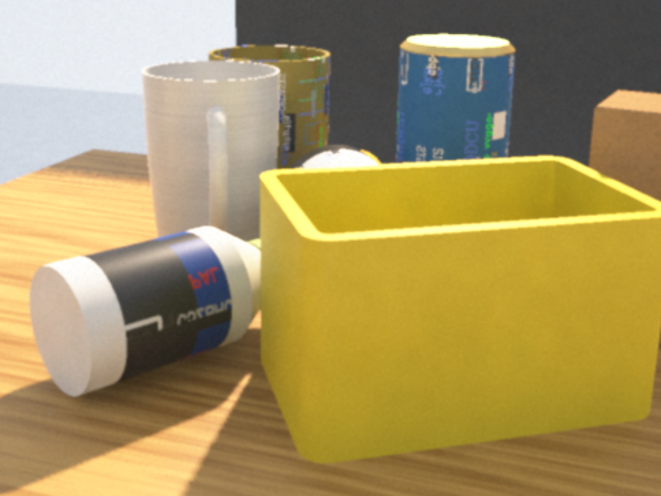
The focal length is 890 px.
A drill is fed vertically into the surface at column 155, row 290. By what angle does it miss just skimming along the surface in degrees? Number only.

36

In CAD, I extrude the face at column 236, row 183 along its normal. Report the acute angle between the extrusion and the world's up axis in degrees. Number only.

87

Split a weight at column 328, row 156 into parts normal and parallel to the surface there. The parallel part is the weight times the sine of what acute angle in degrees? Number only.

15

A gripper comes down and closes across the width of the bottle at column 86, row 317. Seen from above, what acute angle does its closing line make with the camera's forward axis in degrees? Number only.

42

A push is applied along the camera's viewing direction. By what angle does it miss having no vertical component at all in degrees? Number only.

20

